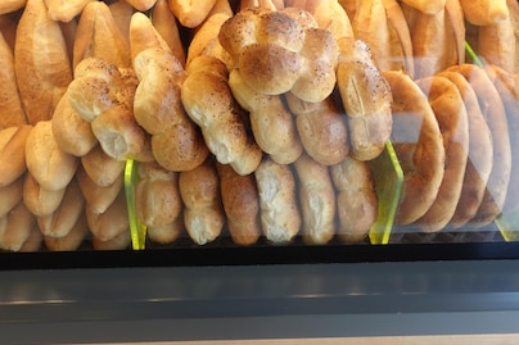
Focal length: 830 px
Prompt: Estimate depth: the round bread roll @ (452, 149). Use a full sentence.
Response: As far as I can tell, the round bread roll @ (452, 149) is 110.8 centimetres from the camera.

Prompt: Compute the depth of the crusty bread roll @ (499, 148) in camera coordinates. Use a full sentence.
Response: The z-distance from the camera to the crusty bread roll @ (499, 148) is 112.1 centimetres.

Prompt: Let me know the depth of the surface at (499, 169). Use a full sentence.
Response: Measured from the camera, the surface at (499, 169) is 112.3 centimetres away.

